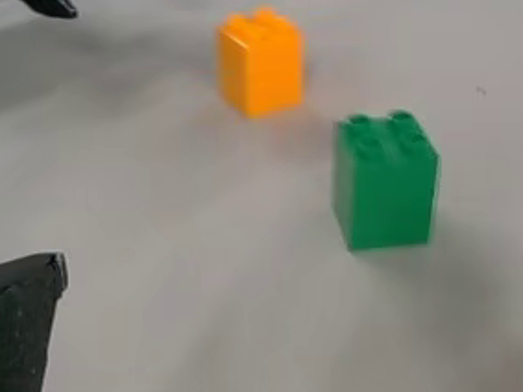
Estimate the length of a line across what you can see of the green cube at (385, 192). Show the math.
Actual size ≈ 4.7 cm
Edges: (385, 119), (385, 246)
Apparent size = 246 − 119 = 127 px
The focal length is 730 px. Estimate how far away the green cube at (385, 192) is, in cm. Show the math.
Distance from the camera = focal length × actual size / apparent size = 730 × 4.7 / 127 = 27.0 cm
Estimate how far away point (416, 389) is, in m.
0.217
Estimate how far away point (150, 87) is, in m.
0.382
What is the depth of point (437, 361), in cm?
22.6
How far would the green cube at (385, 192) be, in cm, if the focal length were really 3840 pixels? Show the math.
Distance from the camera = focal length × actual size / apparent size = 3840 × 4.7 / 127 = 142.1 cm
